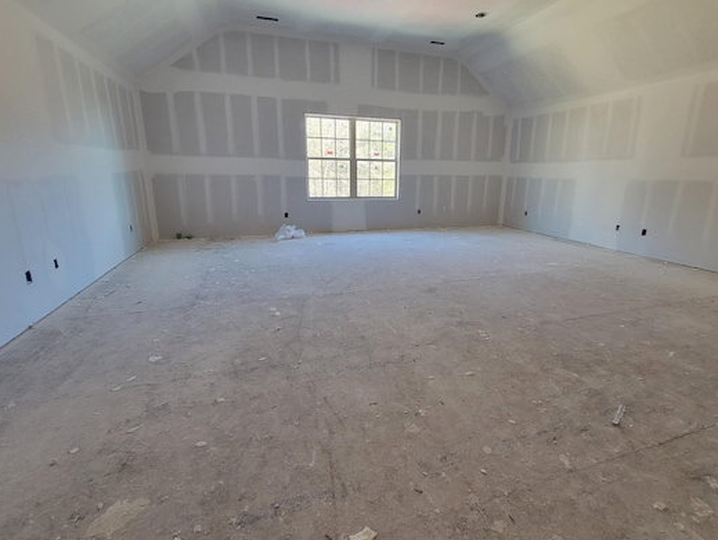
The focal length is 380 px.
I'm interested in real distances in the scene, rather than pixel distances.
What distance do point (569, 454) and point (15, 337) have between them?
11.9ft

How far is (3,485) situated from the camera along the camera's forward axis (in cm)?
156

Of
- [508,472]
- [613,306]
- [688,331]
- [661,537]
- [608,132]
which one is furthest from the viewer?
[608,132]

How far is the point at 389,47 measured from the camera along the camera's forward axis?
6874 millimetres

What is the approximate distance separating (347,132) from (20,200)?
5211 millimetres

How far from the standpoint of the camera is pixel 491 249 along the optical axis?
19.3 ft

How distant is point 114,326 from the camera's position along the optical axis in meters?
3.08

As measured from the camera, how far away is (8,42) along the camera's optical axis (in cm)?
299

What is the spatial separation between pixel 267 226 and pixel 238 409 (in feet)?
17.7

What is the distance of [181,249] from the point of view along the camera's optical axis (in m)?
5.85

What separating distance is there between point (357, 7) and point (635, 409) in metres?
5.72

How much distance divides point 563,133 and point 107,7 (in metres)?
6.85

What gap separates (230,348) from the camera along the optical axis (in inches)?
105

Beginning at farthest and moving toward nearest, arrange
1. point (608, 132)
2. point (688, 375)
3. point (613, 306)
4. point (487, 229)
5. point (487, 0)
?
point (487, 229), point (608, 132), point (487, 0), point (613, 306), point (688, 375)

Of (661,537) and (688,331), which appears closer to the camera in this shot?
(661,537)

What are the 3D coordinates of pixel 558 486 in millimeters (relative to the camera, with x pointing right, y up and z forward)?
(781, -844, 1457)

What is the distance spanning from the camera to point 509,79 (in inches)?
279

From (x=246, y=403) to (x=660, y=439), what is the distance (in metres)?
2.01

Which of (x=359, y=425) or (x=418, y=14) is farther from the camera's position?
(x=418, y=14)

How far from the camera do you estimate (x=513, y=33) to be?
19.6 feet

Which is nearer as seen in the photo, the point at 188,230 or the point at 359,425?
the point at 359,425

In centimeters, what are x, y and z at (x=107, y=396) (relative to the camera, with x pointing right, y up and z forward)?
(-135, -68, 215)

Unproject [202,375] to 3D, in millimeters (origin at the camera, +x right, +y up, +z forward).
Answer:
(-920, -626, 2332)
